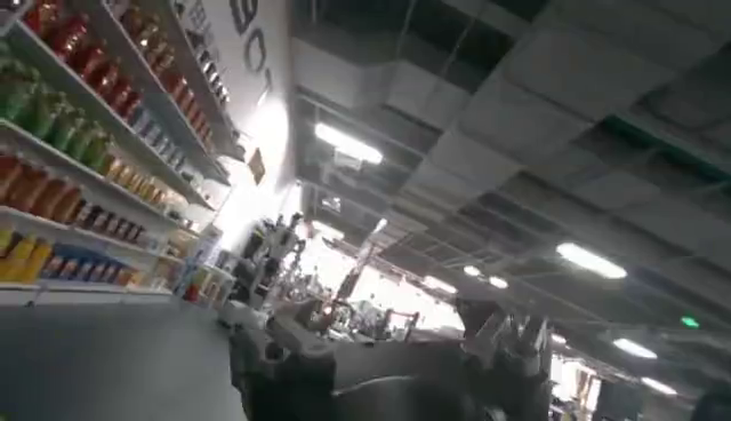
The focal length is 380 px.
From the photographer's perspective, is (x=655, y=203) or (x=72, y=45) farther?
(x=655, y=203)

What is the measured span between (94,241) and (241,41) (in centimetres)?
244.7

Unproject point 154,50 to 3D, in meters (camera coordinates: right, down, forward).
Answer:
(-1.183, -0.914, 2.056)

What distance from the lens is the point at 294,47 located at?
17.850 feet

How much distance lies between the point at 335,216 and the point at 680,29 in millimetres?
8824

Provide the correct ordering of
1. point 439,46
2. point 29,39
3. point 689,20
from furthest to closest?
point 439,46 > point 689,20 > point 29,39

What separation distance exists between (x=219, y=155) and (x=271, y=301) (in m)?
2.560

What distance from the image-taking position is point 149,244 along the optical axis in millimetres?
3597

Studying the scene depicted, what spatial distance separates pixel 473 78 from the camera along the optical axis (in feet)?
15.495

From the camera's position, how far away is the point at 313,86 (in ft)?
20.534

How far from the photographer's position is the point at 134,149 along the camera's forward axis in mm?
2467

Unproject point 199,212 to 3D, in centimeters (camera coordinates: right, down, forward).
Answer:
(-213.0, -7.2, 469.9)

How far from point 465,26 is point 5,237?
4277 millimetres

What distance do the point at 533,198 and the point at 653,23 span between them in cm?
382.8

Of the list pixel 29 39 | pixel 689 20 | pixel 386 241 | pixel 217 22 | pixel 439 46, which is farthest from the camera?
pixel 386 241

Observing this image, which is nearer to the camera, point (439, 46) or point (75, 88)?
point (75, 88)

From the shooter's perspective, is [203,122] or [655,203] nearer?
[203,122]

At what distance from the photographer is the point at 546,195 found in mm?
6030

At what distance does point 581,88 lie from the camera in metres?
3.192

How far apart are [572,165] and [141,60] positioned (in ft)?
15.659

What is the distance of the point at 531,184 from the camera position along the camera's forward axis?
6072 millimetres

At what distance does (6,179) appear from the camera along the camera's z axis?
1.526m

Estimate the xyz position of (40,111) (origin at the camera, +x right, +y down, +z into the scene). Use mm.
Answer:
(-1315, -423, 1492)
